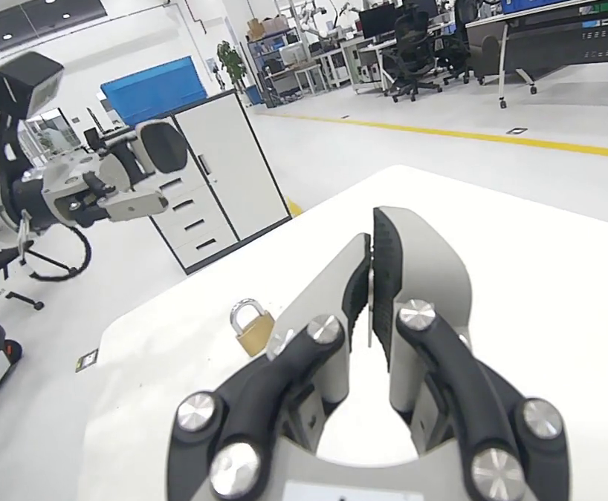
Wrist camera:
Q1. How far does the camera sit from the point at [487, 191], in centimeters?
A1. 48.7 centimeters

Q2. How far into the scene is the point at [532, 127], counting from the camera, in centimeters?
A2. 220.6 centimeters

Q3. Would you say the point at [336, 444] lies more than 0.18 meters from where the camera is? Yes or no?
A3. yes

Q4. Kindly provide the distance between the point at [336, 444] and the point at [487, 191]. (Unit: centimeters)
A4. 39.8 centimeters

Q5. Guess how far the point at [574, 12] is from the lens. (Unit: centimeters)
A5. 205.5 centimeters

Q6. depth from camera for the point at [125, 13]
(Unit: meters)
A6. 5.829 meters

